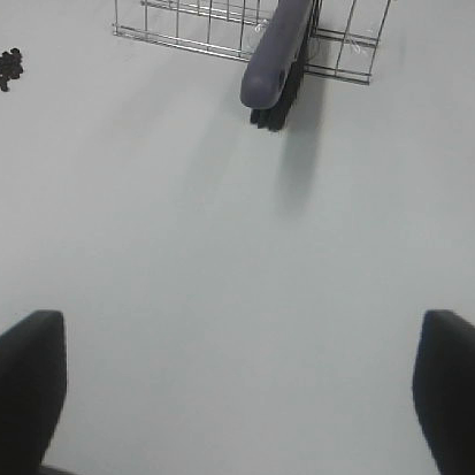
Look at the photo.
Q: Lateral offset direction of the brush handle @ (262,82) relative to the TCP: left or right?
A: My answer: right.
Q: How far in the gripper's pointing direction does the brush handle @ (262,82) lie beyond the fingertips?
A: Something like 29.4 centimetres.
